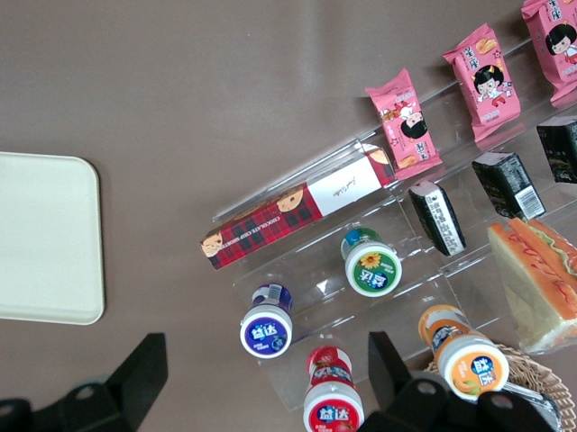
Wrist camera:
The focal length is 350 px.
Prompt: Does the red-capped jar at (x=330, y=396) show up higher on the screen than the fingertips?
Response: no

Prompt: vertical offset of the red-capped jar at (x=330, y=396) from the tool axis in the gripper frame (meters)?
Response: down: 0.125 m

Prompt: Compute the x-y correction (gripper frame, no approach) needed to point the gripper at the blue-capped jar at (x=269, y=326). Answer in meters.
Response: left: 0.016 m; down: 0.087 m

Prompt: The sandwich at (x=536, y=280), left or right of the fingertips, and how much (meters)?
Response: right: 0.215 m

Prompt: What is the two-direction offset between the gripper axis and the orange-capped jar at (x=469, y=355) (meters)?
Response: right: 0.159 m; down: 0.082 m

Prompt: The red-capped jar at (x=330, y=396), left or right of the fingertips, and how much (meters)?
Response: right: 0.043 m

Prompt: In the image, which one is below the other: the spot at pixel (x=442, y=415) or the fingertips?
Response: the spot at pixel (x=442, y=415)

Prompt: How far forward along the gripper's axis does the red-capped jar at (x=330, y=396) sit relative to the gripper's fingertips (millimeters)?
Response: 137 mm

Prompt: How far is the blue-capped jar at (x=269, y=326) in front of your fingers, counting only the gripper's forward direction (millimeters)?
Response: 196 mm

